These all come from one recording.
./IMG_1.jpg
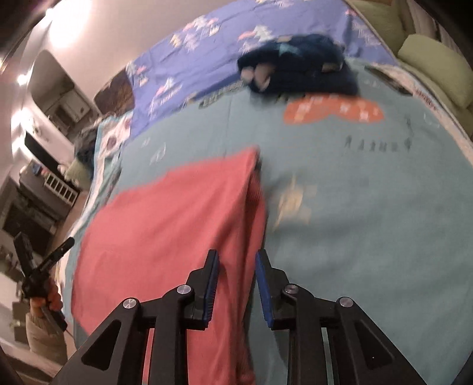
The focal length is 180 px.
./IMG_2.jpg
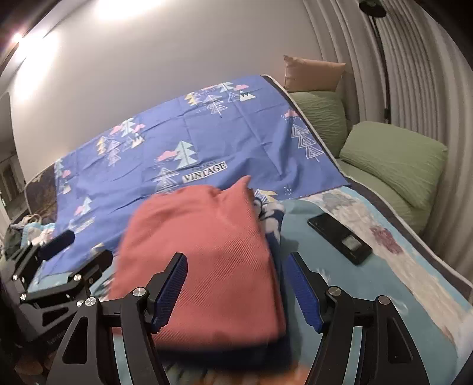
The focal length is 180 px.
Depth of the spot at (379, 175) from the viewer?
Estimated at 22.4 inches.
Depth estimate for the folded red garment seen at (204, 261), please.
It's 6.5 inches away.
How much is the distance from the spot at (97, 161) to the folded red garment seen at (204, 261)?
About 39.4 inches, straight-line.
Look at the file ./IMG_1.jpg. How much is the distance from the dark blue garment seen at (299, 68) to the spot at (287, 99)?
Around 2.3 inches, point to point.
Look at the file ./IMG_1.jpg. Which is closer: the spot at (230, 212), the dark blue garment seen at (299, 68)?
Closer: the spot at (230, 212)
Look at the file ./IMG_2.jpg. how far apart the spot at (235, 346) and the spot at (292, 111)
Approximately 35.4 inches.
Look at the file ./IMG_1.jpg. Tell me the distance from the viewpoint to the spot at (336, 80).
The depth is 7.9 inches.
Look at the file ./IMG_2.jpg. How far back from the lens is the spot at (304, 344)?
6.1 inches or so.
